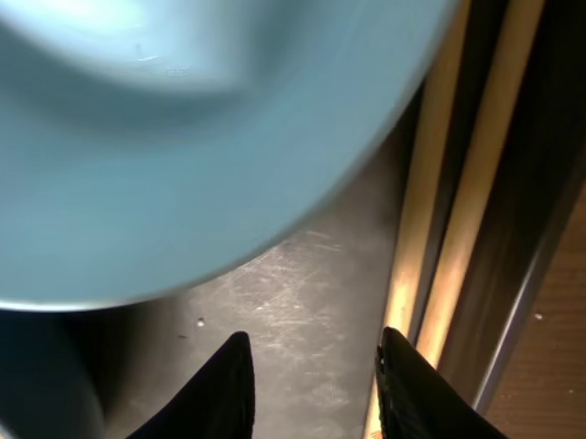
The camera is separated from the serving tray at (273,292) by 12.5 centimeters.
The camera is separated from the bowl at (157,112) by 9.4 centimeters.
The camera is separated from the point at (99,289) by 6.5 centimeters.
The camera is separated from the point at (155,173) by 8.5 centimeters.
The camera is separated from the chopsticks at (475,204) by 10.6 centimeters.
